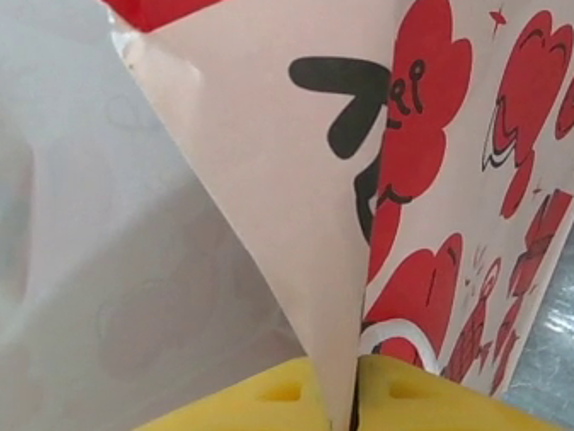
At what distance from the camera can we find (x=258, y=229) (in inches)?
2.69

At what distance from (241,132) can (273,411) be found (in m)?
0.031

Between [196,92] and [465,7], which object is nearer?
[196,92]

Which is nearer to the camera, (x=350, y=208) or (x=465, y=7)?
(x=350, y=208)

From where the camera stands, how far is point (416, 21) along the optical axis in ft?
0.308

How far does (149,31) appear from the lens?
0.068 meters

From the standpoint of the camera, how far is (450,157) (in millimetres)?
121

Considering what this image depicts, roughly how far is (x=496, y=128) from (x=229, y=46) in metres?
0.086

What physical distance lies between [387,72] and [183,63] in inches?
1.07

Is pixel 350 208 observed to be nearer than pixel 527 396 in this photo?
Yes

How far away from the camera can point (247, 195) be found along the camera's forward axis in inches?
2.69

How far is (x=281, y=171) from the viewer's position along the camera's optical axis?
71mm

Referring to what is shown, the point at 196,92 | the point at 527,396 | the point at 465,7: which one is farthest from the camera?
the point at 527,396

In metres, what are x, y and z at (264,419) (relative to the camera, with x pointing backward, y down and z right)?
(-0.075, 0.022, -0.002)

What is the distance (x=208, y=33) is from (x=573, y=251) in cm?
27.6

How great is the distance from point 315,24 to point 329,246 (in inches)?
1.03

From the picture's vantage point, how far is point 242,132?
69mm

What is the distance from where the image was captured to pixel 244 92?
0.231ft

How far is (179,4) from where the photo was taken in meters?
0.072

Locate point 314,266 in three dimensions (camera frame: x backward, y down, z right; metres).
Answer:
(-0.072, 0.005, 0.003)

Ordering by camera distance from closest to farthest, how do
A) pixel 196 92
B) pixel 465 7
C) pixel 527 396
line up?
pixel 196 92 < pixel 465 7 < pixel 527 396

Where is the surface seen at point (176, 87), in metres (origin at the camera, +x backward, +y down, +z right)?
(-0.068, -0.013, -0.011)

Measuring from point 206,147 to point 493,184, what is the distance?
10.2cm
